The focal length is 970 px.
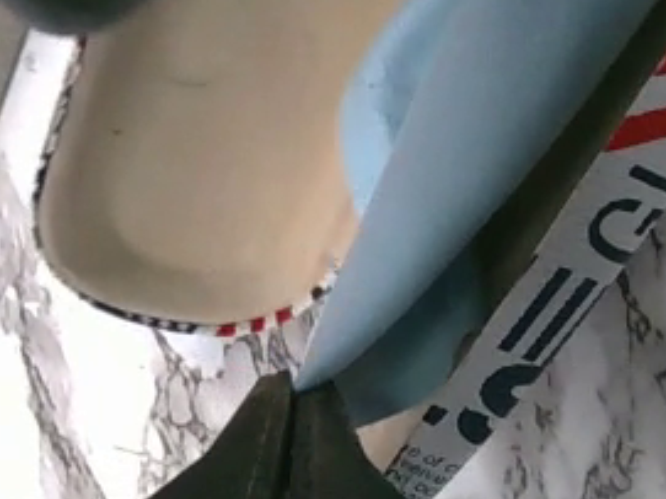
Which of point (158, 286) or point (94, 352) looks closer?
point (158, 286)

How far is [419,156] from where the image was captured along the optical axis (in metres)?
0.14

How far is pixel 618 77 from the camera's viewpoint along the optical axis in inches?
4.91

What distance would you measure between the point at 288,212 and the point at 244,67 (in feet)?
0.10

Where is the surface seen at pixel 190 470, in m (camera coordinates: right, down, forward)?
(-0.016, 0.024, 0.104)

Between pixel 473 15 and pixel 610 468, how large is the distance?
87 millimetres

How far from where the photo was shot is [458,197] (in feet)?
0.44

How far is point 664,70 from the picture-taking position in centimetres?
10.8

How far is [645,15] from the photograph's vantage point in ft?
0.41

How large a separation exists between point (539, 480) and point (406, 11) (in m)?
0.09

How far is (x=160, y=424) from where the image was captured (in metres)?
0.24

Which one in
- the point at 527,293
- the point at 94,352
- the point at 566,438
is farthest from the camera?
the point at 94,352

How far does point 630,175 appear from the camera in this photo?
114 mm

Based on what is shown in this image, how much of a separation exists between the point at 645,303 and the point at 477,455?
0.05m

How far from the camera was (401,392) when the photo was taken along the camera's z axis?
5.57 inches

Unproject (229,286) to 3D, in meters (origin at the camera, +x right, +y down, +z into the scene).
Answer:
(-0.021, 0.007, 0.195)

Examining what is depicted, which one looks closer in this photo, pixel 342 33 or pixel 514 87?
pixel 514 87

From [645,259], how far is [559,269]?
0.05 meters

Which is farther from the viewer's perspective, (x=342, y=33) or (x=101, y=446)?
(x=101, y=446)

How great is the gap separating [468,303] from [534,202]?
19 millimetres

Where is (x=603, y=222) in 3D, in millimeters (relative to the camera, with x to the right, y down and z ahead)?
(33, -3, 118)

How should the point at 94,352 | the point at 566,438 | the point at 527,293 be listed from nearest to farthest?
1. the point at 527,293
2. the point at 566,438
3. the point at 94,352

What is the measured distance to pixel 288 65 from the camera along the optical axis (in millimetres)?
188
